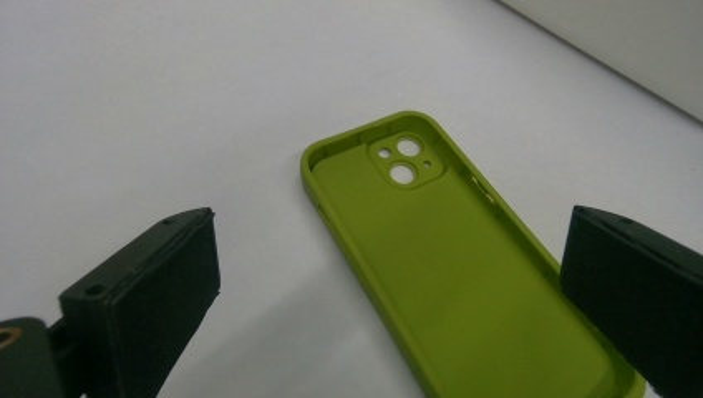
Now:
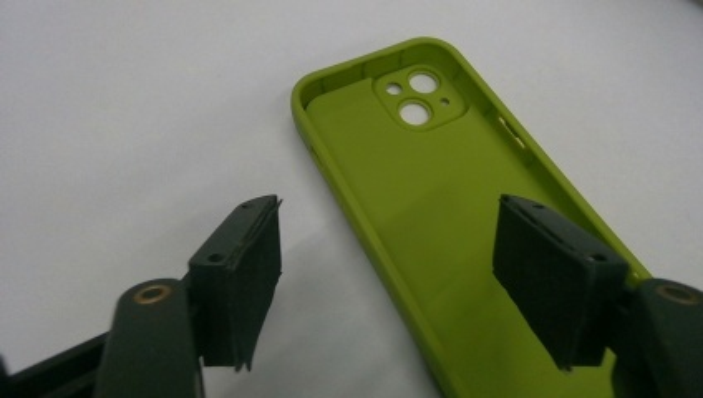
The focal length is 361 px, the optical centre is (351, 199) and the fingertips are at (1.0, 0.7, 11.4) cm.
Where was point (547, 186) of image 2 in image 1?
[514, 234]
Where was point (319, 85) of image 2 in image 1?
[322, 151]
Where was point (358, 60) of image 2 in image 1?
[355, 131]
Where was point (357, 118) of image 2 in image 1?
[355, 178]
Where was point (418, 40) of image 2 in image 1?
[404, 113]
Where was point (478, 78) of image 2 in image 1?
[453, 145]
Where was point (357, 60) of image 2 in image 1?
[354, 131]
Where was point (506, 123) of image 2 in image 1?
[478, 182]
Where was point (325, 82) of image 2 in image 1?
[328, 149]
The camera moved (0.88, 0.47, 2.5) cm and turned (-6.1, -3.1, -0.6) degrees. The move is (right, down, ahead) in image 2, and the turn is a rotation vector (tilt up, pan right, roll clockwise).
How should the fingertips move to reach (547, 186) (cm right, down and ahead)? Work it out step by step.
In image 1: (514, 234)
Lens distortion: small
Corrected for the turn = (514, 234) rotated by (6.1, 3.1, 0.6) degrees = (537, 198)
Disparity in y = 198 - 186 = 12 px
Pixels from centre = 198 - 199 = -1 px
Depth = (focal length * move down - pixels from centre * move ahead) / disparity = (361 * 0.47 - (-1) * 2.5) / 12 = (169.67 - (-2.5)) / 12 = 172.17 / 12 = 14.3 cm
Right of the camera = (x - centre x) * depth / focal length = (547 - 351) * 14.3 / 361 = 7.8 cm
Down from the camera = (y - centre y) * depth / focal length = (186 - 199) * 14.3 / 361 = -0.5 cm
From the fingertips = (right, down, depth) - fingertips = (7.8, -0.5, 14.3) - (1.0, 0.7, 11.4) = (6.8, -1.2, 2.9) cm
Is that point where the fingertips would close? no
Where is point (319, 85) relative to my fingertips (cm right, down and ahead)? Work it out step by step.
In image 1: (322, 151)
Lens distortion: small
Corrected for the turn = (322, 151) rotated by (6.1, 3.1, 0.6) degrees = (342, 111)
Disparity in y = 111 - 85 = 26 px
Pixels from centre = 111 - 199 = -88 px
Depth = (focal length * move down - pixels from centre * move ahead) / disparity = (361 * 0.47 - (-88) * 2.5) / 26 = (169.67 - (-220)) / 26 = 389.67 / 26 = 15.0 cm
Right of the camera = (x - centre x) * depth / focal length = (319 - 351) * 15.0 / 361 = -1.3 cm
Down from the camera = (y - centre y) * depth / focal length = (85 - 199) * 15.0 / 361 = -4.7 cm
From the fingertips = (right, down, depth) - fingertips = (-1.3, -4.7, 15.0) - (1.0, 0.7, 11.4) = (-2.3, -5.4, 3.6) cm
Is that point where the fingertips would close? no
